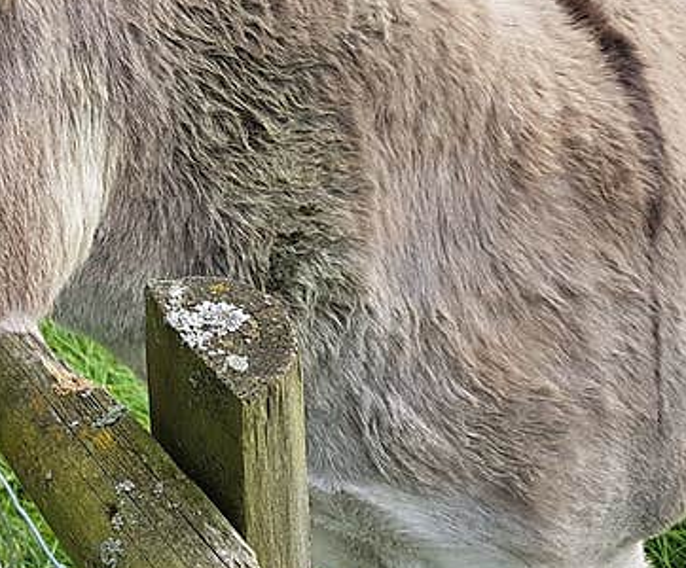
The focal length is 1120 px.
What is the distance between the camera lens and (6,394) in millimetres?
1848

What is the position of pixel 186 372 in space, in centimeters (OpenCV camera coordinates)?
(-19, 11, 139)

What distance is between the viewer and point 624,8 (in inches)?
93.5

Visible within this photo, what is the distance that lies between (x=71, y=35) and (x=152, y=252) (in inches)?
14.4

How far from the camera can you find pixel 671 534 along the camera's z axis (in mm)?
3501

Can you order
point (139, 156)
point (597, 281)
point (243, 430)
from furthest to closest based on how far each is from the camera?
1. point (597, 281)
2. point (139, 156)
3. point (243, 430)

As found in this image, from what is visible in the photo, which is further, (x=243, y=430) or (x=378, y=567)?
(x=378, y=567)

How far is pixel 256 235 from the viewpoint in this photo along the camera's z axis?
1.71 meters

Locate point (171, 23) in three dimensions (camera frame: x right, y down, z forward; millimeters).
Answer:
(-252, -385, 1616)

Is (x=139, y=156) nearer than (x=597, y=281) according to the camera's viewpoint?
Yes

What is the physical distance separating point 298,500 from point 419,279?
19.4 inches

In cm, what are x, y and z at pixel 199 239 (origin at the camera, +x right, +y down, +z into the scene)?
(-22, -7, 171)

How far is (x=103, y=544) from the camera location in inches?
57.0

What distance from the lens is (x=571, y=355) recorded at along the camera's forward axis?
1985 mm

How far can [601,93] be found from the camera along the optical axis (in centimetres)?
211

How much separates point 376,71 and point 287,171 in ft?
0.74

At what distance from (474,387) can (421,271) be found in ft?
0.69

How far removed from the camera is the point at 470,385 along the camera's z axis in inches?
74.2

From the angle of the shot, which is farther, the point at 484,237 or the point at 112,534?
the point at 484,237

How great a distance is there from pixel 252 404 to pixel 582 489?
2.96ft

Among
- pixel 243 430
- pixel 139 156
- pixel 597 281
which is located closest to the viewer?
pixel 243 430

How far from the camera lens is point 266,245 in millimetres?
1716

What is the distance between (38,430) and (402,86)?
791mm
